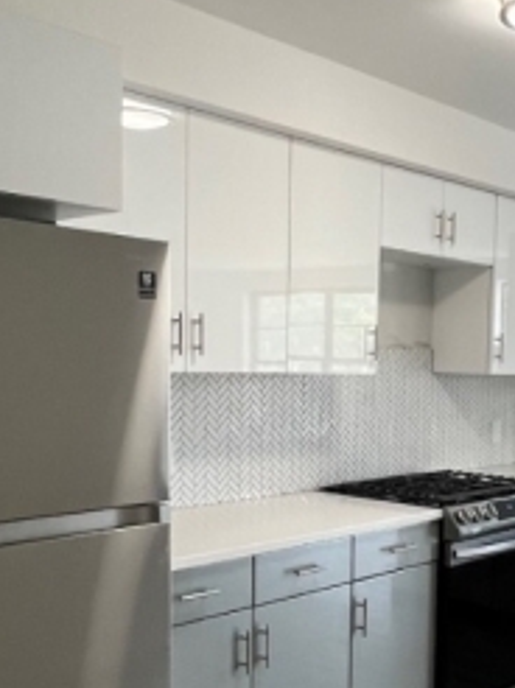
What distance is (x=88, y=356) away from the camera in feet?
6.82

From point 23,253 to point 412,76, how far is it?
1969 millimetres

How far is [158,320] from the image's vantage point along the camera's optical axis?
2.19 m

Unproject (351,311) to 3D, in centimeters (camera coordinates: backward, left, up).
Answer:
(-342, -35, 11)

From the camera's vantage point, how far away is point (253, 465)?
11.6 ft

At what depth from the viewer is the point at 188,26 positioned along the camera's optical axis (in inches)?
116

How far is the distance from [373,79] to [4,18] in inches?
62.4

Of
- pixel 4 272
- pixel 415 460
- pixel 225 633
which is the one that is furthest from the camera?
pixel 415 460

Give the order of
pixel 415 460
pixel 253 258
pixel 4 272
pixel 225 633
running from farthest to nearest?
pixel 415 460, pixel 253 258, pixel 225 633, pixel 4 272

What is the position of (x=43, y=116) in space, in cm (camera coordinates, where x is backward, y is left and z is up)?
(-232, 48, 52)

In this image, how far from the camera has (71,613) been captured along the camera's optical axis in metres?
2.04

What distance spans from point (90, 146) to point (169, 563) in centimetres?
103

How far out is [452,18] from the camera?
9.39 feet

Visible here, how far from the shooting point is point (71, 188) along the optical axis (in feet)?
7.74

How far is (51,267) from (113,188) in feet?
1.50

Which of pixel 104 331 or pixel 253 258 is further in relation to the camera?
pixel 253 258

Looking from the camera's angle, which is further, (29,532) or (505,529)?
(505,529)

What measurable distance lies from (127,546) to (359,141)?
1.89 metres

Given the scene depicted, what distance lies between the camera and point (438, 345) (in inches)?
167

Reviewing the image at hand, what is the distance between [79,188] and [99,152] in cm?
11

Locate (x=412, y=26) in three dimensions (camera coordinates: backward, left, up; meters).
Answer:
(-2.96, -0.49, 0.98)

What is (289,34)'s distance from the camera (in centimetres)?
312

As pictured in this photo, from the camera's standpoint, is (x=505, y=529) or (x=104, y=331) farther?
(x=505, y=529)
